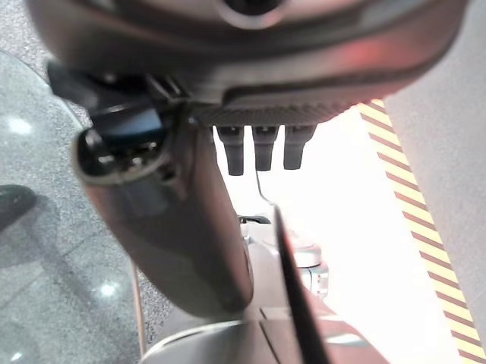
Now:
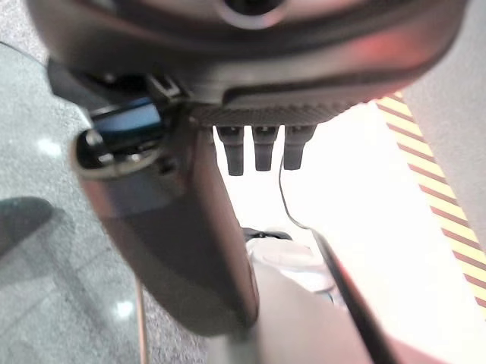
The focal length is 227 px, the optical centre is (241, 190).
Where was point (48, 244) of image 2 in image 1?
[33, 231]
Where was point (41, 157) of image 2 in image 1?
[20, 144]
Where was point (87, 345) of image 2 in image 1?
[78, 323]
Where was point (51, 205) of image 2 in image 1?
[34, 193]
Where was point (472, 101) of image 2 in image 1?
[438, 95]
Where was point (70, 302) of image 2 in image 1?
[58, 284]
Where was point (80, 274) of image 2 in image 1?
[67, 258]
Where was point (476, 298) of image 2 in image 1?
[429, 273]
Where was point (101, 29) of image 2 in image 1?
on the gripper
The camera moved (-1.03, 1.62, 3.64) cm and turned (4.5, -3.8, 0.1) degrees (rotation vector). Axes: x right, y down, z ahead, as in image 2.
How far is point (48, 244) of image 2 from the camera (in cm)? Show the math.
Match in image 1: (33, 231)
Lens distortion: small
Corrected for the turn = (33, 231) rotated by (-4.5, 3.8, -0.1) degrees = (56, 247)
Shift in x = 56 - 48 = 8 px, too small to triangulate
Depth ≈ 58.3 cm
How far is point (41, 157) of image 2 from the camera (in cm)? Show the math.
Match in image 1: (20, 144)
Lens distortion: small
Corrected for the turn = (20, 144) rotated by (-4.5, 3.8, -0.1) degrees = (50, 165)
Shift in x = 50 - 41 = 9 px, too small to triangulate
Depth ≈ 62.7 cm
